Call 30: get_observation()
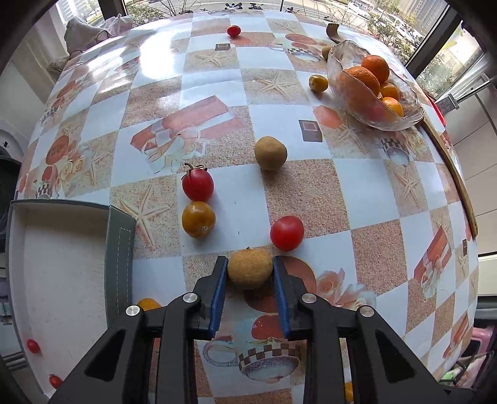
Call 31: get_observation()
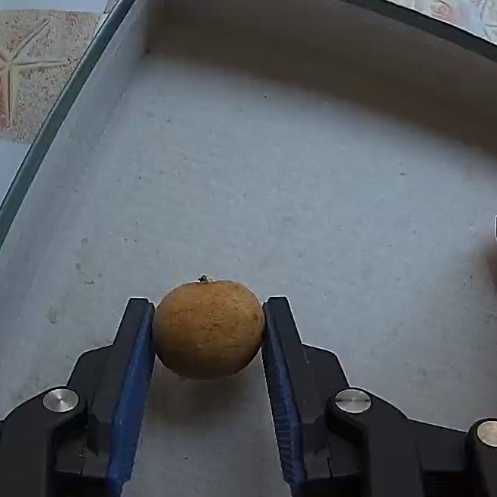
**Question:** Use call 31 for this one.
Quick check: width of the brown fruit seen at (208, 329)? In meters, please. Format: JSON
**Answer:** {"result_m": 0.027}

